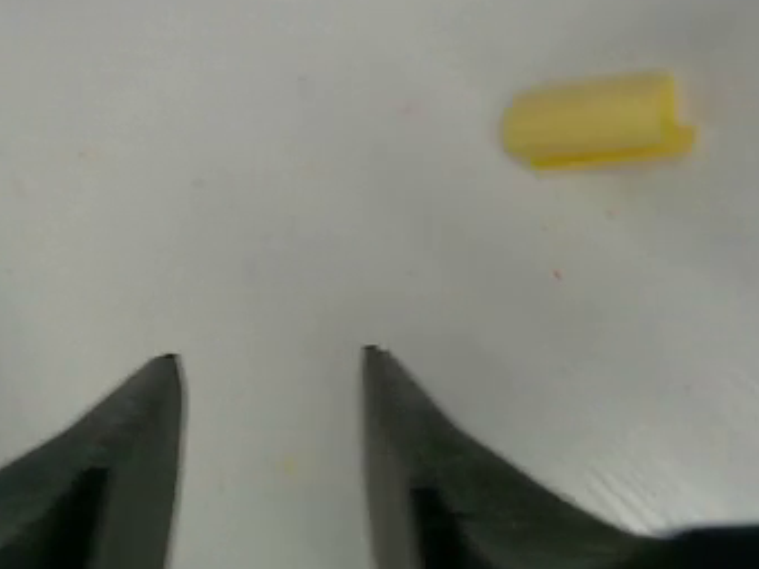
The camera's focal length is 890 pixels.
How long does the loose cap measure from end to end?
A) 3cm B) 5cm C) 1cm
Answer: B
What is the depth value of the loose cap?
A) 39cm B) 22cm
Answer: B
